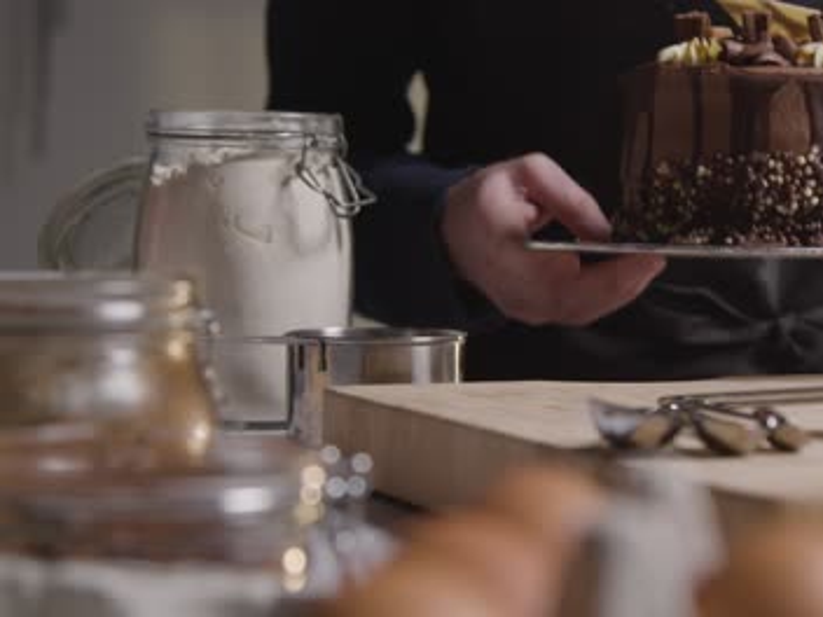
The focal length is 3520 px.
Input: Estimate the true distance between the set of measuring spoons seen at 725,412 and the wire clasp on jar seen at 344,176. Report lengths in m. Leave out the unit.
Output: 0.39
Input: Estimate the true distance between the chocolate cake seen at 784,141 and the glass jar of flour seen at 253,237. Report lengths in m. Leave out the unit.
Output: 0.31
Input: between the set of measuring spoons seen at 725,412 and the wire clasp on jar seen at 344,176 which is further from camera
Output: wire clasp on jar
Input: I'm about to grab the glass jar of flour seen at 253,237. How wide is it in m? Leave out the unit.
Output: 0.13
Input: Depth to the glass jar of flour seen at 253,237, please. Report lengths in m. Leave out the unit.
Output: 1.84
